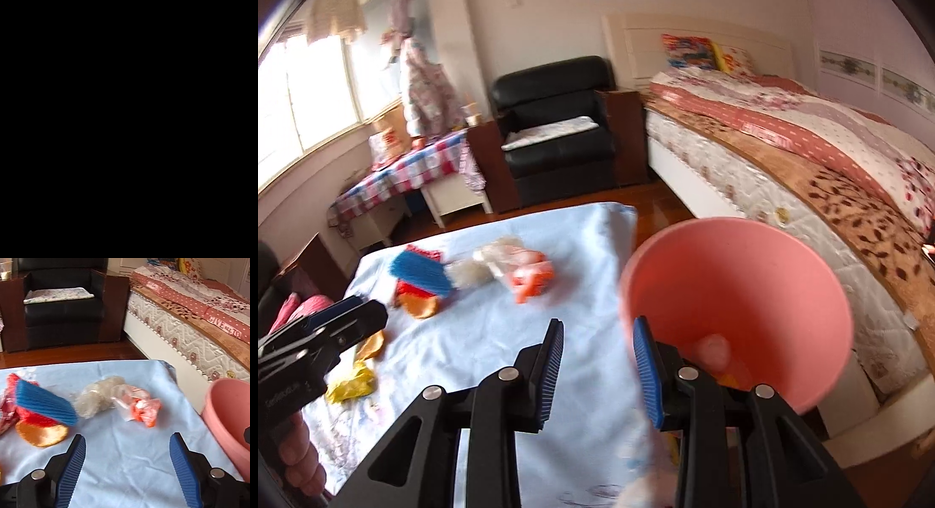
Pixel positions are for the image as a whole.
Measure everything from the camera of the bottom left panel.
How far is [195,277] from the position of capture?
178.6 centimetres

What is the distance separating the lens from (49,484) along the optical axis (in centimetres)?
7.2

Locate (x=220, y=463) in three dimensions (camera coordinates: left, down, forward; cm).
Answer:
(-14.0, 11.7, 23.7)

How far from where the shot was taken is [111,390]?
0.28 m

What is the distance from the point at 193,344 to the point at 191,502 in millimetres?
861

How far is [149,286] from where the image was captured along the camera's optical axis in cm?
116.5

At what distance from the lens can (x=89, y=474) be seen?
0.699 ft

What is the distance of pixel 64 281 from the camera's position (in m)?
1.42

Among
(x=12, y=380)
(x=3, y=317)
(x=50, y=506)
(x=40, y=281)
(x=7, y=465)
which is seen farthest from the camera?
(x=40, y=281)

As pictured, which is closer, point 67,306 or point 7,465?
point 7,465

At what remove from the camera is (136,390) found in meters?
0.29

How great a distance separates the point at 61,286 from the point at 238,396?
5.133ft

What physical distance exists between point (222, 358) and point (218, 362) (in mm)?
30

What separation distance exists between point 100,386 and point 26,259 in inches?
64.93

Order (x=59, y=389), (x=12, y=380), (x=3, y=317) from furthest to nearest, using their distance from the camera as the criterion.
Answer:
(x=3, y=317) > (x=59, y=389) > (x=12, y=380)

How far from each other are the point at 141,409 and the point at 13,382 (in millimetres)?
194

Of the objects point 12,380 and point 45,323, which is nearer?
point 12,380

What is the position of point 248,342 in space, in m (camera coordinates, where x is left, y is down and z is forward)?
(-0.492, -0.166, 0.635)

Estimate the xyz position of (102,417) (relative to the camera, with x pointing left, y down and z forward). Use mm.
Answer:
(35, 53, 287)

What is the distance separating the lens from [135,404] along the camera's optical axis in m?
0.28

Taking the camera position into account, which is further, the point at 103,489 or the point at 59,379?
the point at 59,379

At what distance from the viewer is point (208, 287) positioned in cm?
159.7

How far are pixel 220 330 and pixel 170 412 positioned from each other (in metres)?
0.60
